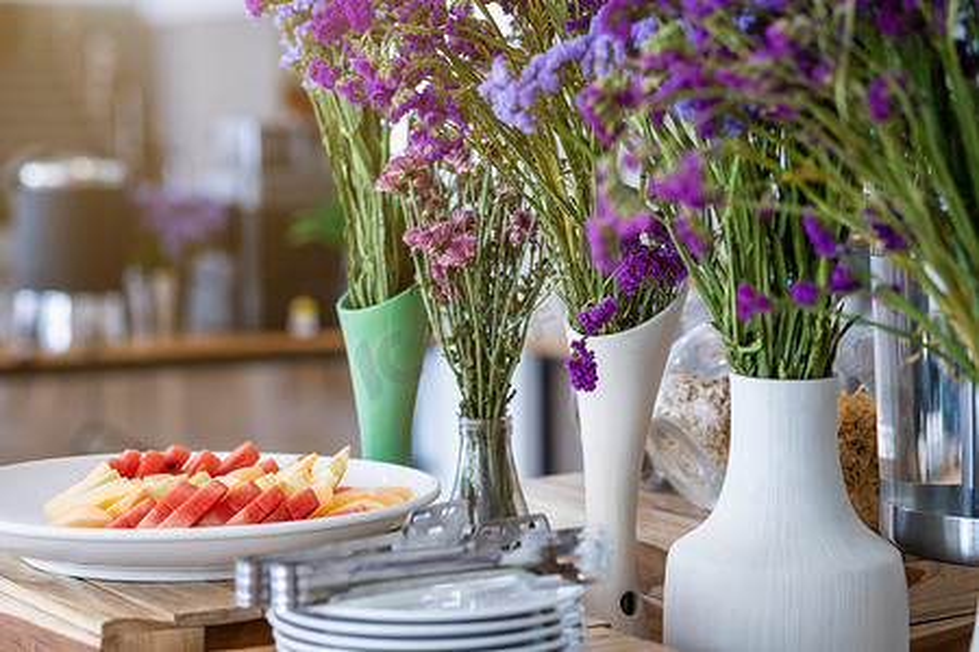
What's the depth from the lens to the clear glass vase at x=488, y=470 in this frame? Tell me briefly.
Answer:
It's roughly 1.8 m from the lens.
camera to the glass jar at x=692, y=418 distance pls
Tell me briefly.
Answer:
Estimated at 2.0 m.
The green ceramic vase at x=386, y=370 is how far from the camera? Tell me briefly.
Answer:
It's roughly 2.1 m from the lens.
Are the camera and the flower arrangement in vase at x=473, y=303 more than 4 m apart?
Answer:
no
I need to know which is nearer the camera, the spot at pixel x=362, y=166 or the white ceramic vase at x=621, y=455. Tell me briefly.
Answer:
The nearer one is the white ceramic vase at x=621, y=455.
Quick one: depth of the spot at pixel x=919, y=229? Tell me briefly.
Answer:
Roughly 1.4 m from the viewpoint.
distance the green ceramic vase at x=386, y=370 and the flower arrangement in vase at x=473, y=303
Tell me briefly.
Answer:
0.3 m or so.
